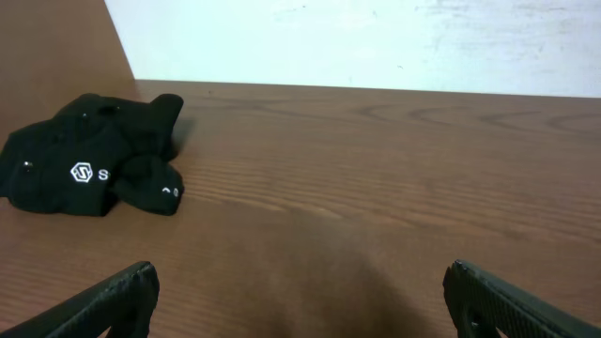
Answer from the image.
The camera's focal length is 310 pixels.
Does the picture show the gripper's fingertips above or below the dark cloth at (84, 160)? Below.
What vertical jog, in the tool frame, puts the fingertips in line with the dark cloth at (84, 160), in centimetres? Down 6.9 cm.
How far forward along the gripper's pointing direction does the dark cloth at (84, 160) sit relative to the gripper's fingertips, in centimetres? 24.1 cm.
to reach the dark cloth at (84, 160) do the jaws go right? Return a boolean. False
